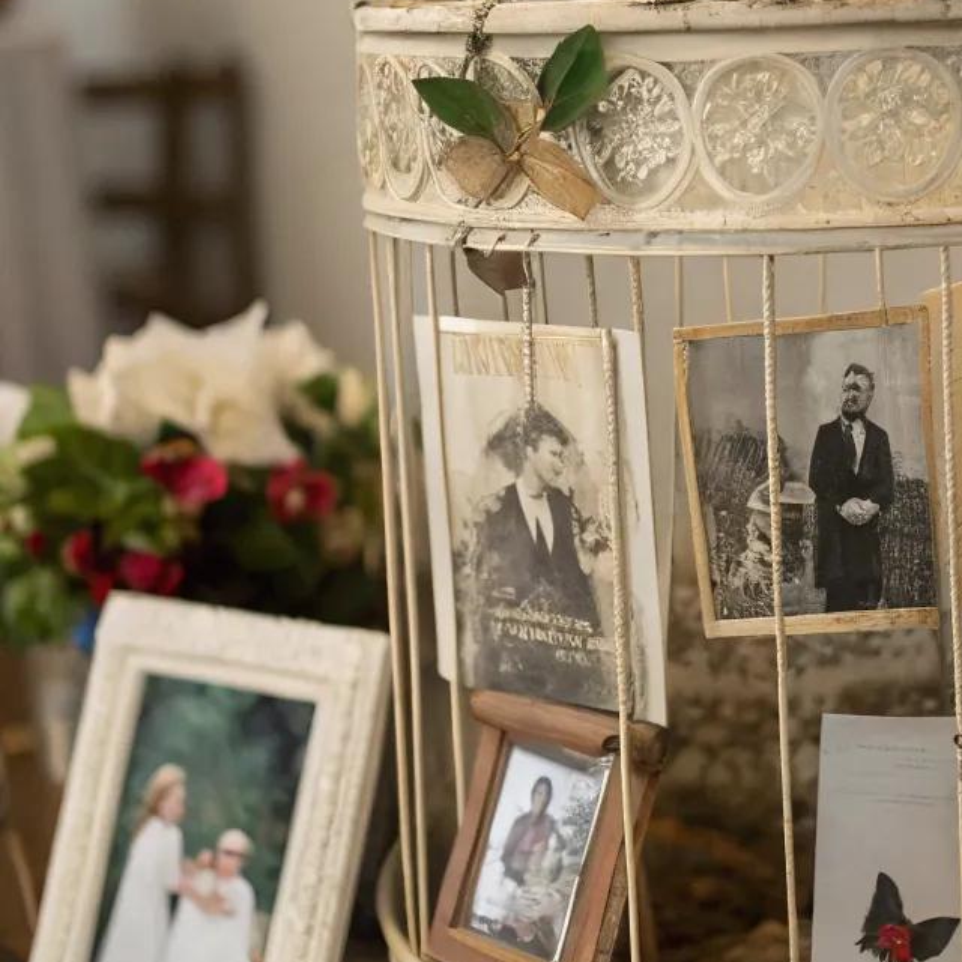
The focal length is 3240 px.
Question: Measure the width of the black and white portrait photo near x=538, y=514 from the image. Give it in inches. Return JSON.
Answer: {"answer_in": 2.7}

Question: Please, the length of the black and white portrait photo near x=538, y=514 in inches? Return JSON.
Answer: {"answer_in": 4.8}

